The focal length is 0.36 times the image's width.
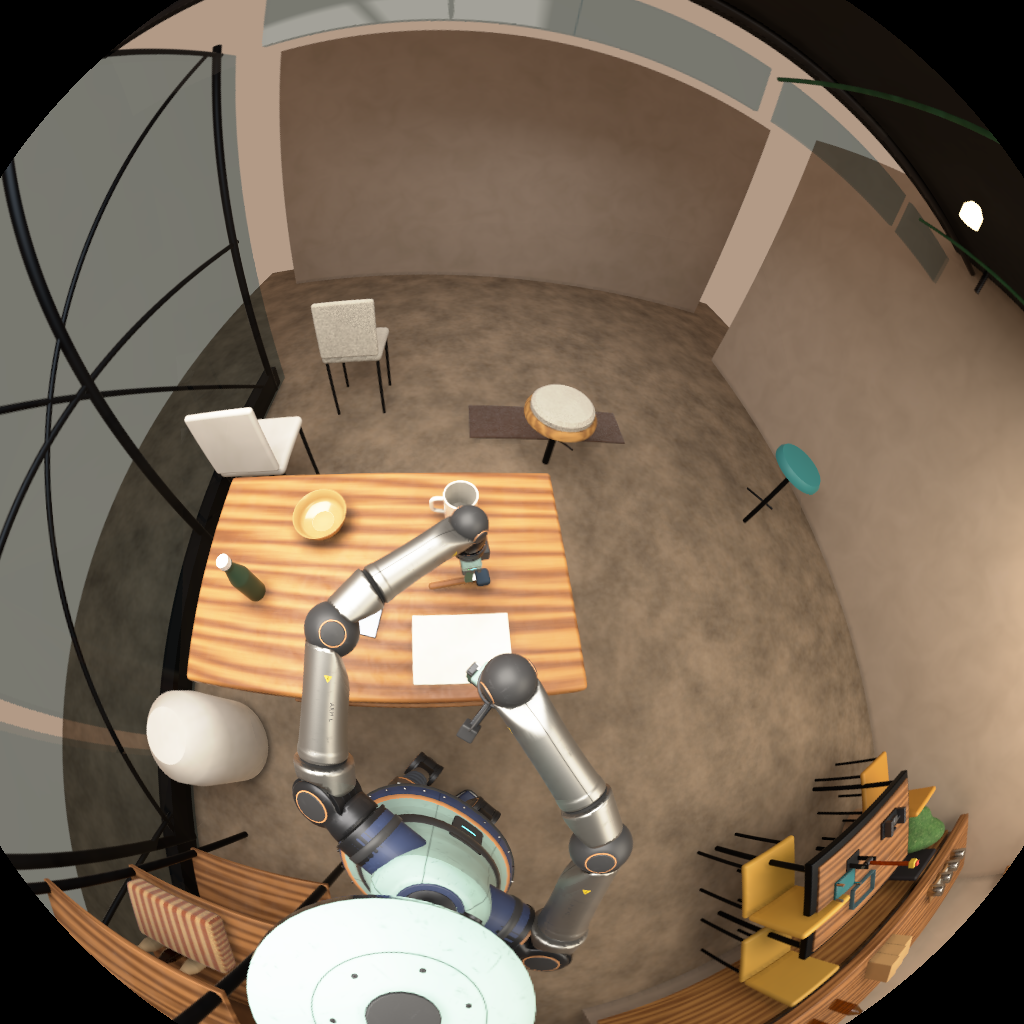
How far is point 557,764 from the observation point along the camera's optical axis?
1.166 feet

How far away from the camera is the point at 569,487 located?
243.8cm

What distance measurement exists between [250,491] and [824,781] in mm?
3604

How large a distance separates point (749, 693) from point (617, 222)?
525.3 cm

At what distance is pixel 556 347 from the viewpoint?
3.40 metres

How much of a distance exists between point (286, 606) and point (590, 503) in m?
1.97

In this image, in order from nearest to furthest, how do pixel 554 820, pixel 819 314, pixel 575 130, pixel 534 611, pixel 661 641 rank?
pixel 534 611
pixel 554 820
pixel 661 641
pixel 819 314
pixel 575 130

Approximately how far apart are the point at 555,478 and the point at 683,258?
4357 mm

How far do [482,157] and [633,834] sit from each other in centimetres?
600.4

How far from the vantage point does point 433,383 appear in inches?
111.65

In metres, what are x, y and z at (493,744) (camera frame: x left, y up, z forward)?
(0.089, -1.117, 1.528)

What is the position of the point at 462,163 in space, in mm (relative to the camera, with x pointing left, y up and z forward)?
(571, 4020, 2873)

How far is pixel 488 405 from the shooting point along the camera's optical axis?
2749 millimetres

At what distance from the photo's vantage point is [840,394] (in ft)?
7.17

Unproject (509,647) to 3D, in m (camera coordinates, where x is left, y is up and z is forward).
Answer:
(0.006, -0.302, 0.785)

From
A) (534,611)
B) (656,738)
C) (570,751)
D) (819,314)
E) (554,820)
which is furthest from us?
(819,314)

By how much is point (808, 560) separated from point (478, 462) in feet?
9.42

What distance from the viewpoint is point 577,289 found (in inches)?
174.06

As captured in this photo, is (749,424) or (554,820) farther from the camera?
(749,424)

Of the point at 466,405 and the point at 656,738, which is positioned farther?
the point at 466,405

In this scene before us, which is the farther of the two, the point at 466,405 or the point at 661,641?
the point at 466,405

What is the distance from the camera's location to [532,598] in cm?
86.5

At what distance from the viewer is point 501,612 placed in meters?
0.84
